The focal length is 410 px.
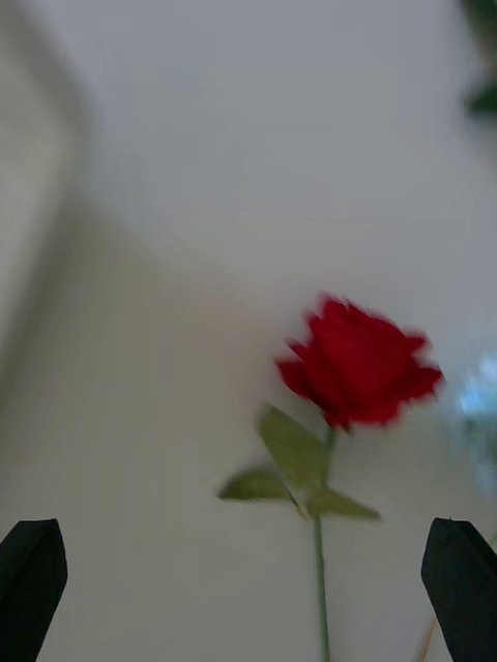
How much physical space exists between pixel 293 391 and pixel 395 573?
0.663 ft

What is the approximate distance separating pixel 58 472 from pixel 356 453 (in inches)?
8.13

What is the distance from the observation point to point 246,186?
25.2 centimetres

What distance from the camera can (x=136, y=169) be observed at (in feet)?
0.762

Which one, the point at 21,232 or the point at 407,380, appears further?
the point at 407,380

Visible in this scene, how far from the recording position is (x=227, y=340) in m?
0.263

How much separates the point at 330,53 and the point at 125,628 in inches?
15.89

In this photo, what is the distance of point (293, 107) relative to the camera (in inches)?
9.94

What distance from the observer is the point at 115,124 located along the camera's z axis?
0.740 ft

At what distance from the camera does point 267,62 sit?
0.244 metres

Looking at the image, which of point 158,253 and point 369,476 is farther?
point 369,476

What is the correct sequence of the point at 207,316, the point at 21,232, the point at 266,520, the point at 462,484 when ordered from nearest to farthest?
1. the point at 21,232
2. the point at 207,316
3. the point at 266,520
4. the point at 462,484

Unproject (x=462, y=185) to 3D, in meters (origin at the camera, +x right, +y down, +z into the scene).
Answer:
(0.159, -0.108, 0.296)

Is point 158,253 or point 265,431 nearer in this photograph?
point 158,253

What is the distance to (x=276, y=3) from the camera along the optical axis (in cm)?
24.0

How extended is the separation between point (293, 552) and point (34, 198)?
0.950 ft

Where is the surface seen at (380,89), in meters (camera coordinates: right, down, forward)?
(0.089, -0.161, 0.267)

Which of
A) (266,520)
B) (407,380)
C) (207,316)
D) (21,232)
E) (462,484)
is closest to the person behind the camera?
(21,232)

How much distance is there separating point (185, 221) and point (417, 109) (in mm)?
181

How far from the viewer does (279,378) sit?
0.278 m

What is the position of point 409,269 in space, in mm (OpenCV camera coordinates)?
(119, -45, 294)

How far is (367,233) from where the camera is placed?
0.280 m

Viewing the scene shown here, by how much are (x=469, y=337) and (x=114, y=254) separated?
0.891 ft
